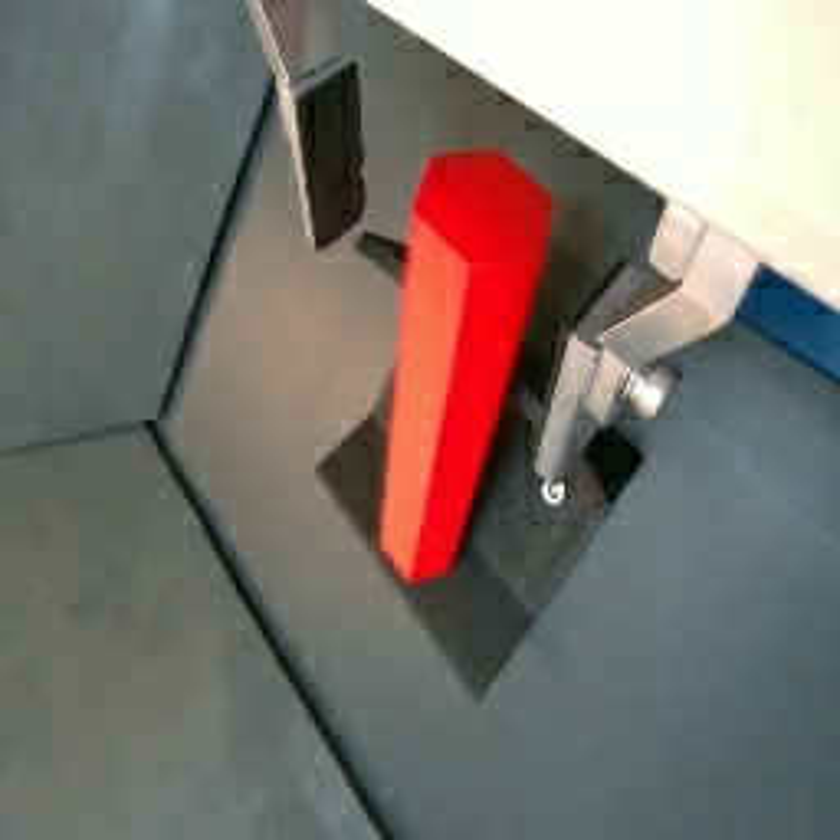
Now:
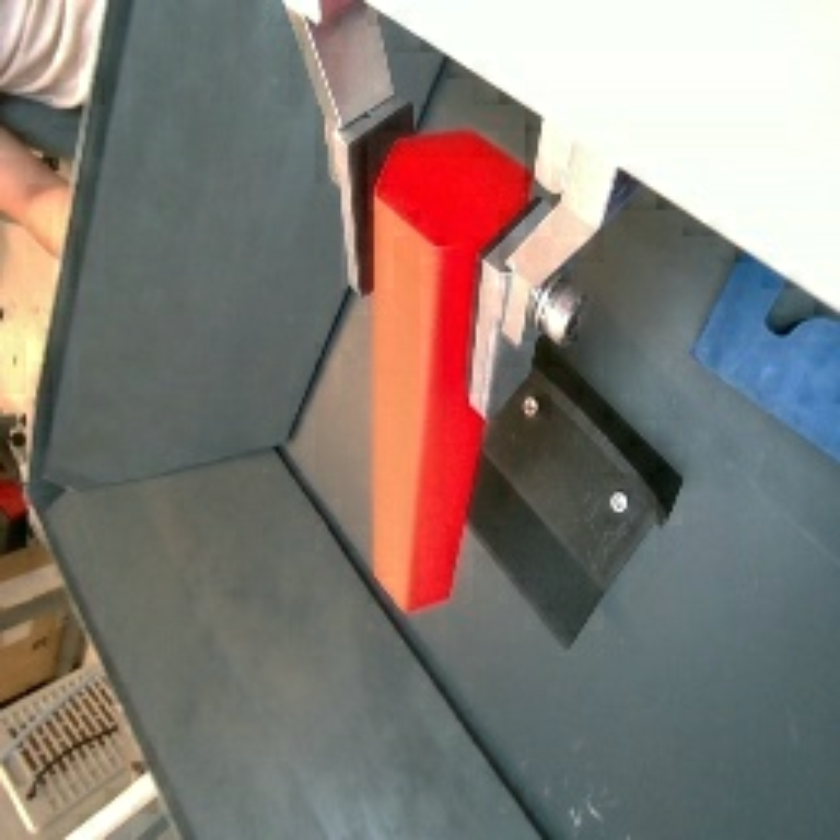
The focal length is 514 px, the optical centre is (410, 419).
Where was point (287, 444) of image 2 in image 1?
[160, 420]
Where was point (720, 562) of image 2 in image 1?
[695, 580]
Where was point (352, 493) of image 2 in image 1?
[232, 483]
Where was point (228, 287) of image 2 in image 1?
[64, 206]
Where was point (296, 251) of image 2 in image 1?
[151, 160]
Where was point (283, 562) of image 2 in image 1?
[141, 569]
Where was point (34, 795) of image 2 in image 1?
out of view
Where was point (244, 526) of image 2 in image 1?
[97, 522]
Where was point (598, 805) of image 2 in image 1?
out of view
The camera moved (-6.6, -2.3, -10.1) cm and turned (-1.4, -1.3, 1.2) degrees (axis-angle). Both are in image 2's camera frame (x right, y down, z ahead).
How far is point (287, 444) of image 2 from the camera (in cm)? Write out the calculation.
In image 1: (160, 420)
Lens distortion: small
Corrected for the turn = (160, 420) rotated by (1.4, 1.3, -1.2) degrees = (174, 413)
Disparity in x = 174 - 287 = -113 px
Pixels from centre = 174 - 410 = -236 px
Depth = (focal length · move right - pixels from centre · move ahead) / disparity = (514 · (-6.6) - (-236) · (-10.1)) / (-113) = (-3392.4 - 2383.6) / (-113) = -5776 / (-113) = 51.1 cm
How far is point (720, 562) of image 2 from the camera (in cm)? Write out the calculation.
In image 1: (695, 580)
Lens distortion: small, but non-square pixels can throw off triangulation
Depth by eye ≈ 31.4 cm
